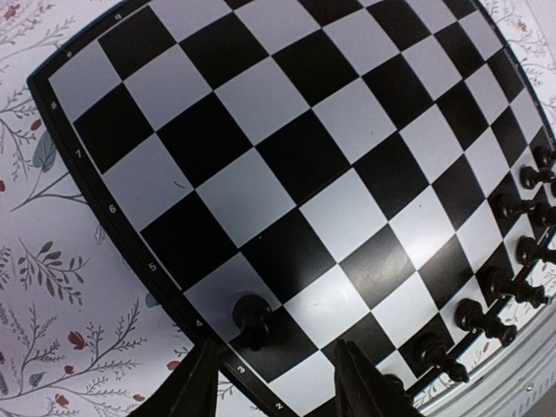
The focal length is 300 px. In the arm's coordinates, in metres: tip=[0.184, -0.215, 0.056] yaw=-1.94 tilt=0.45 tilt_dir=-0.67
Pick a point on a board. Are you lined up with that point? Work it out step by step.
Board: pixel (311, 155)
Going straight down, the gripper lands at: (270, 335)
Offset right in the picture ≈ 0.021 m
Offset up in the picture ≈ 0.073 m
Picture right, in the arm's axes = (cos(yaw), sin(yaw)) = (cos(-1.94), sin(-1.94)) = (-0.361, -0.933)
Picture up, in the arm's axes = (-sin(yaw), cos(yaw)) = (0.933, -0.361)
Move = offset right * picture right + offset up * picture up = 0.021 * (-0.361, -0.933) + 0.073 * (0.933, -0.361) = (0.061, -0.046) m
Target = tip + move = (0.184, -0.215) + (0.061, -0.046) = (0.245, -0.261) m
Distance to move = sqrt(0.061^2 + (-0.046)^2) = 0.076 m
Lined up (within 0.02 m)? 0.076 >= 0.02, so no
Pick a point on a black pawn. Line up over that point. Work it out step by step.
Black pawn: pixel (429, 349)
Going straight down, the gripper lands at: (270, 335)
Offset right in the picture ≈ 0.088 m
Offset up in the picture ≈ -0.028 m
Picture right, in the arm's axes = (cos(yaw), sin(yaw)) = (cos(-1.94), sin(-1.94)) = (-0.361, -0.933)
Picture up, in the arm's axes = (-sin(yaw), cos(yaw)) = (0.933, -0.361)
Move = offset right * picture right + offset up * picture up = 0.088 * (-0.361, -0.933) + (-0.028) * (0.933, -0.361) = (-0.058, -0.072) m
Target = tip + move = (0.184, -0.215) + (-0.058, -0.072) = (0.126, -0.287) m
Distance to move = sqrt((-0.058)^2 + (-0.072)^2) = 0.092 m
Lined up already (within 0.02 m)? 0.092 >= 0.02, so no
